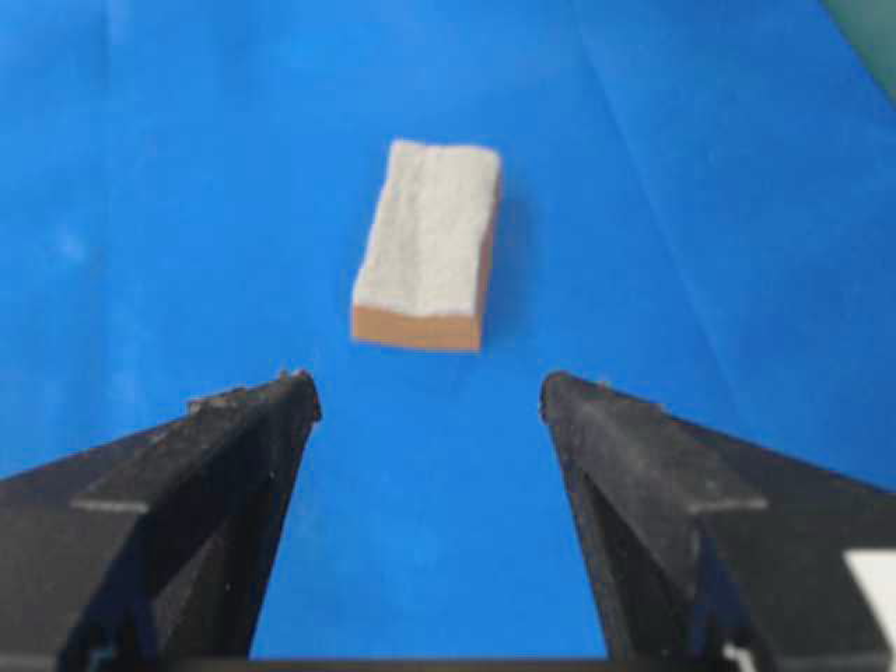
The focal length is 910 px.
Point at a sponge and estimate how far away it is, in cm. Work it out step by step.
Position in the image: (426, 265)
Edges: (369, 237), (491, 253)
Span in the image = √((491 - 369)² + (253 - 237)²) = 123 px
Actual span ≈ 5.8 cm
Distance = focal length × actual span / span in the image = 910 × 5.8 / 123 = 42.9 cm
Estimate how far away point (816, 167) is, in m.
0.488
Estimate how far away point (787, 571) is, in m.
0.075
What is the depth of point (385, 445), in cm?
39.6
